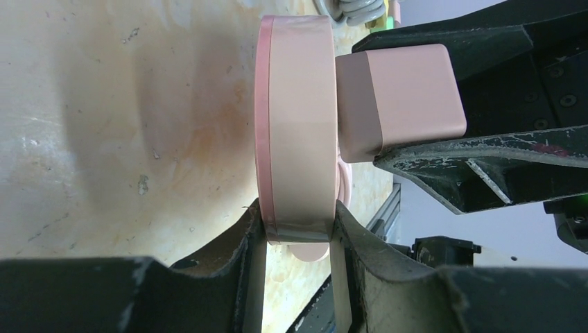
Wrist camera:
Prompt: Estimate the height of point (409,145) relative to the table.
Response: About 10.9 cm

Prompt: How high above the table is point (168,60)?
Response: About 0.0 cm

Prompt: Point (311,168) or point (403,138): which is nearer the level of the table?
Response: Point (311,168)

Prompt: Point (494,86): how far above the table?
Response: About 14.0 cm

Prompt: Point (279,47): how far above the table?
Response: About 6.8 cm

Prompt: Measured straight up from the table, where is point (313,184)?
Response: About 8.1 cm

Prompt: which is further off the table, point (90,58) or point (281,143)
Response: Point (281,143)

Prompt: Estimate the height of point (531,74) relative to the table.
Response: About 15.5 cm

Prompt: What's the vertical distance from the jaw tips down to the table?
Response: About 5.6 cm

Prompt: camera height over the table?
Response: About 12.5 cm

